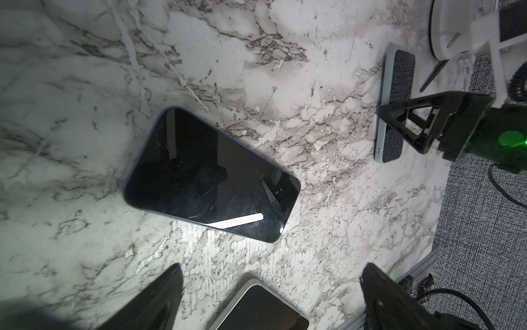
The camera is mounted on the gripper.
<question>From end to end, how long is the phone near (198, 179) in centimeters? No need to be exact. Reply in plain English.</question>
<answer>At its longest, the phone near (198, 179) measures roughly 14 centimeters.</answer>
